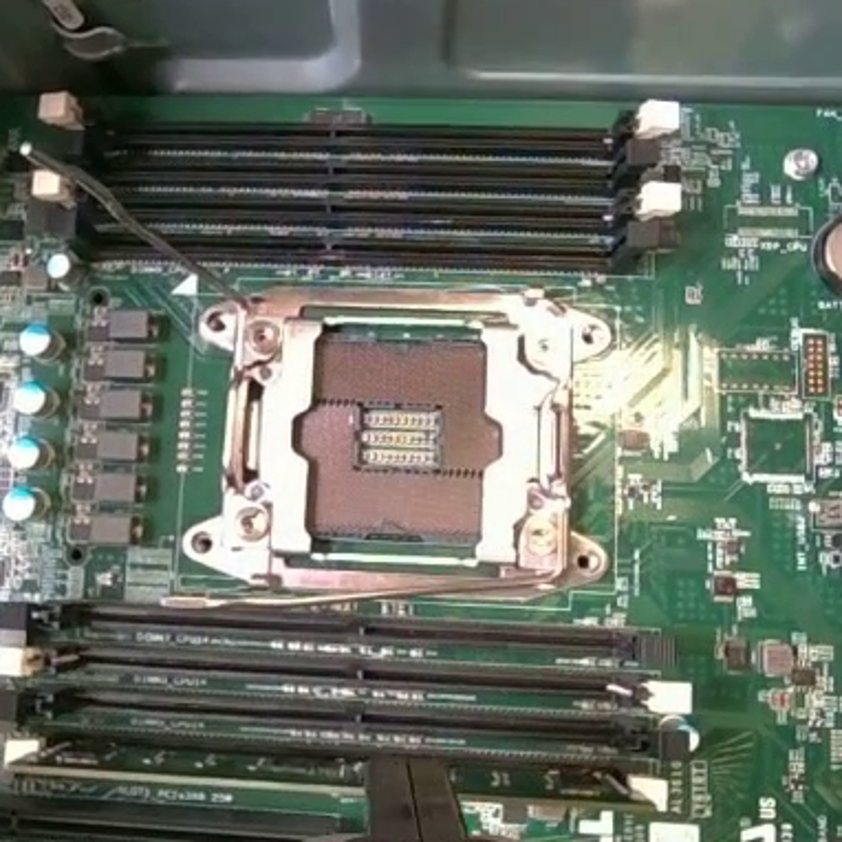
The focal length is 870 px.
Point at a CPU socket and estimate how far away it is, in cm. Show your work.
Pixel: (395, 452)
Endpoints: (225, 440), (569, 446)
Size in the image = sqrt((569 - 225)^2 + (446 - 440)^2) = 344 px
Real size: about 8.4 cm
Depth = focal length * real size / size in the image = 870 * 8.4 / 344 = 21.2 cm
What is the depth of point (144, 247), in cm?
22.5
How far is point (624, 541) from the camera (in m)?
0.21
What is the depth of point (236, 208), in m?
0.22
